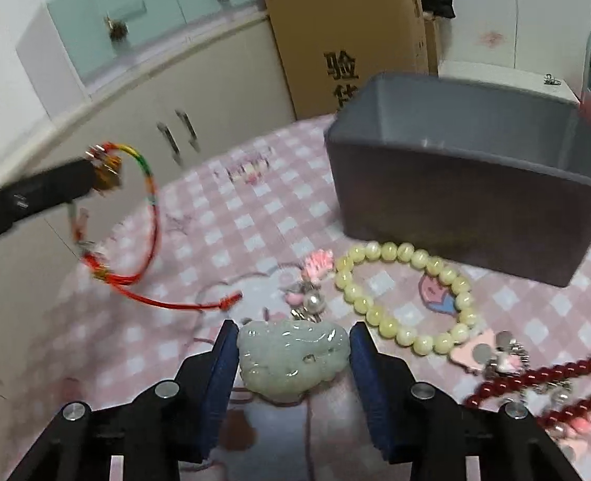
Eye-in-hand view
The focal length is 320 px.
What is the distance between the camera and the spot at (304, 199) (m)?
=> 0.226 m
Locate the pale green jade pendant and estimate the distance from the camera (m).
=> (294, 359), 0.119 m
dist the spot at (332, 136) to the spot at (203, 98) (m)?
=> 0.766 m
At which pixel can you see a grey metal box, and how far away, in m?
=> (451, 212), 0.140 m
